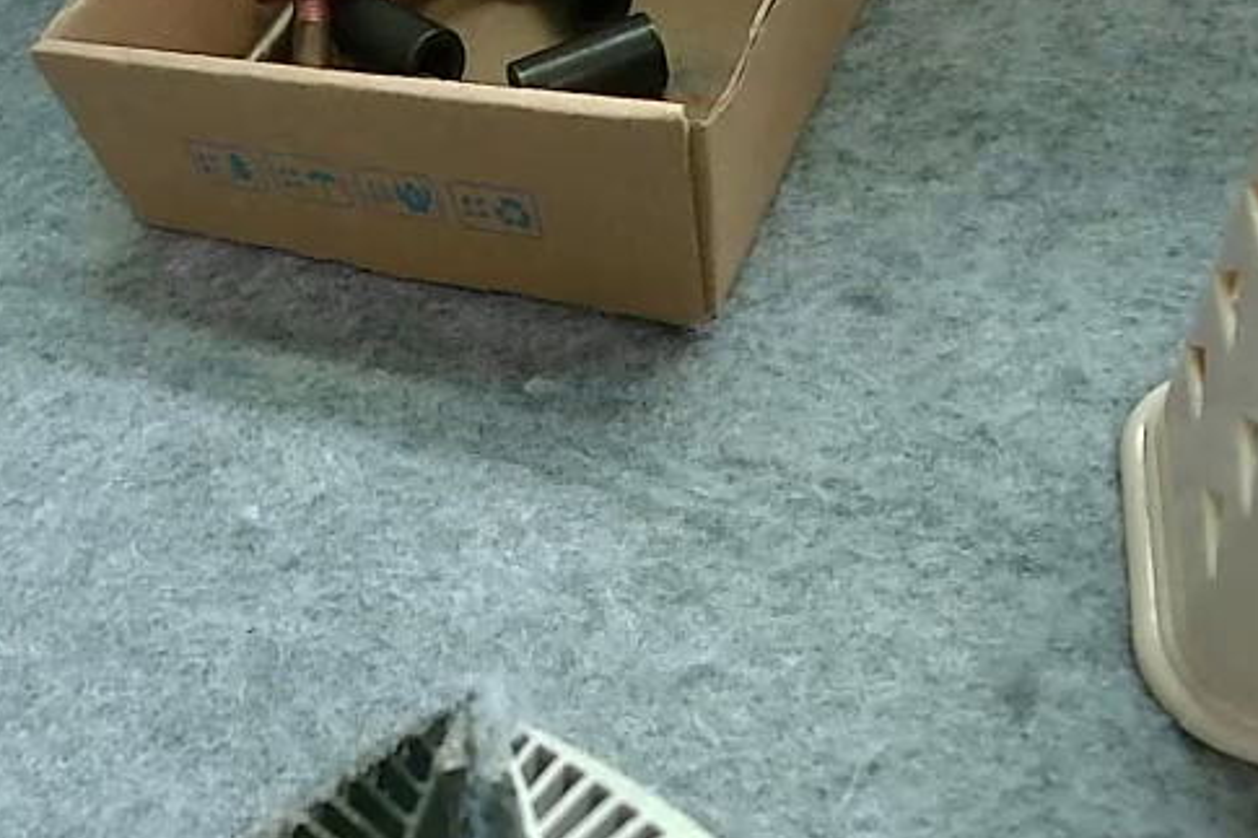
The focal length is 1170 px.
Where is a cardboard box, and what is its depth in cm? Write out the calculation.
Location: (162, 120)
Edge pixels: (76, 125), (805, 125)
Span in pixels = 805 - 76 = 729 px
True span ≈ 16.1 cm
Distance from the camera = focal length × true span / span in pixels = 1170 × 16.1 / 729 = 25.8 cm
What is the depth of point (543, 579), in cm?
21.2
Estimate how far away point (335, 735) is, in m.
0.204
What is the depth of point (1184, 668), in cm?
17.5
